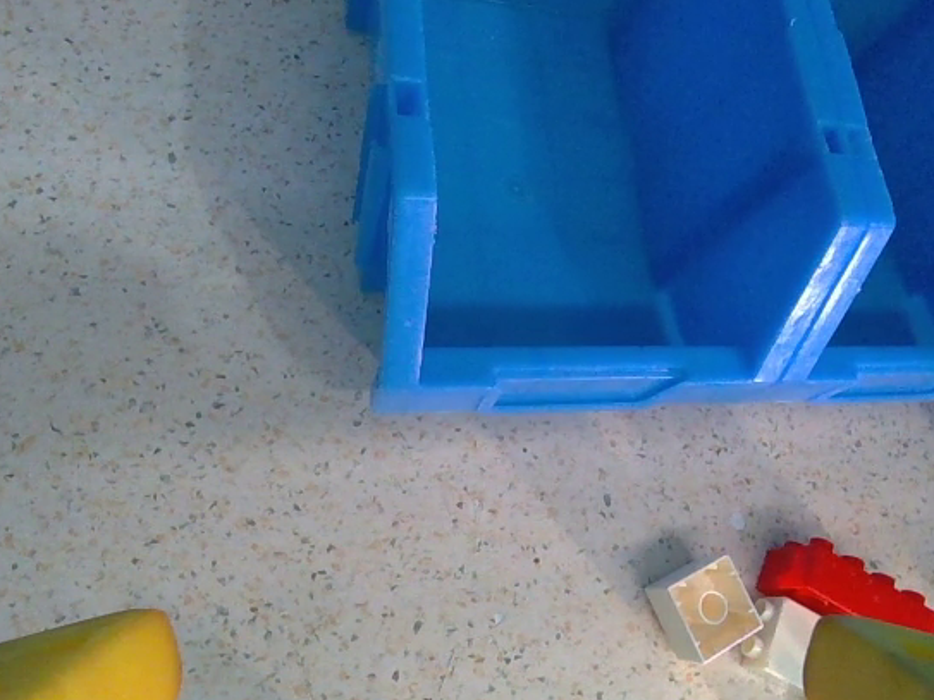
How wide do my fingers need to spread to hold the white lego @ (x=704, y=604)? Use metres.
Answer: About 0.036 m, judging by the image.
